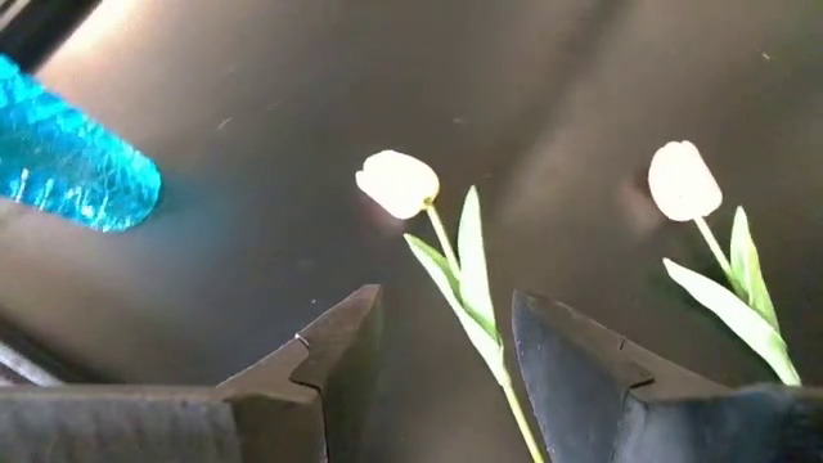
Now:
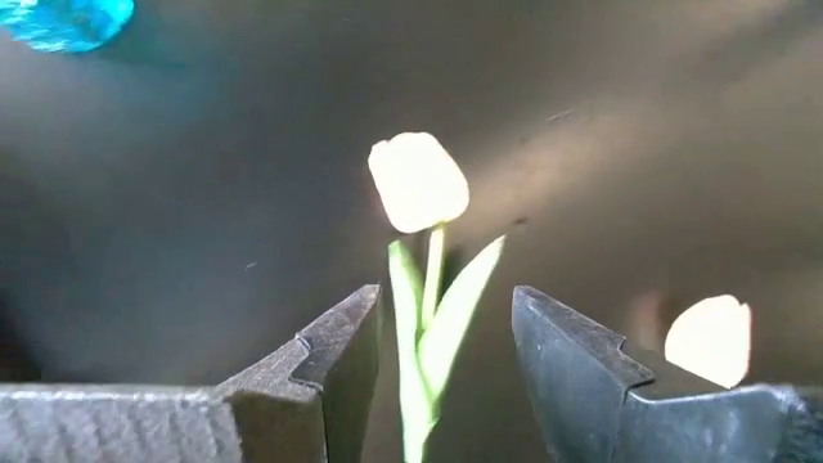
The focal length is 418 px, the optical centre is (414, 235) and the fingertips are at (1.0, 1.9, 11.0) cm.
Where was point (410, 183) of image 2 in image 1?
[393, 185]
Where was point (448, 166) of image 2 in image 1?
[413, 162]
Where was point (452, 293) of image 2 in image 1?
[462, 247]
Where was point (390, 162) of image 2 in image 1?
[373, 179]
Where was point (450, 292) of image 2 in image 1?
[461, 247]
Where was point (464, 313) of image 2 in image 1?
[481, 263]
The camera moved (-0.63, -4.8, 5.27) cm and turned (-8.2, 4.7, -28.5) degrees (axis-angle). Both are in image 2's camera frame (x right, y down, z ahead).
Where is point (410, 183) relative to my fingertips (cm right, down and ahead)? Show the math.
Same point in image 1: (393, 185)
Lens distortion: small
With the camera's turn undone = (393, 185) rotated by (8.2, -4.7, 28.5) degrees = (401, 112)
Shift in y = 112 - 183 = -71 px
Pixels from centre = 112 - 235 = -123 px
Depth = (focal length * move down - pixels from centre * move ahead) / shift = (418 * (-4.8) - (-123) * 5.27) / (-71) = (-2006.4 - (-648.21)) / (-71) = -1358.19 / (-71) = 19.1 cm
Right of the camera = (x - centre x) * depth / focal length = (410 - 414) * 19.1 / 418 = -0.2 cm
Down from the camera = (y - centre y) * depth / focal length = (183 - 235) * 19.1 / 418 = -2.4 cm
From the fingertips = (right, down, depth) - fingertips = (-0.2, -2.4, 19.1) - (1.0, 1.9, 11.0) = (-1.2, -4.3, 8.1) cm
Would the fingertips close on that exact spot? no
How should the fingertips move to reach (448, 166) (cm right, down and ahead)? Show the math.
Same point in image 1: (413, 162)
Lens distortion: small
With the camera's turn undone = (413, 162) rotated by (8.2, -4.7, 28.5) degrees = (431, 101)
Shift in y = 101 - 166 = -65 px
Pixels from centre = 101 - 235 = -134 px
Depth = (focal length * move down - pixels from centre * move ahead) / shift = (418 * (-4.8) - (-134) * 5.27) / (-65) = (-2006.4 - (-706.18)) / (-65) = -1300.22 / (-65) = 20.0 cm
Right of the camera = (x - centre x) * depth / focal length = (448 - 414) * 20.0 / 418 = 1.6 cm
Down from the camera = (y - centre y) * depth / focal length = (166 - 235) * 20.0 / 418 = -3.3 cm
From the fingertips = (right, down, depth) - fingertips = (1.6, -3.3, 20.0) - (1.0, 1.9, 11.0) = (0.6, -5.2, 9.0) cm
Would the fingertips close on that exact spot? no
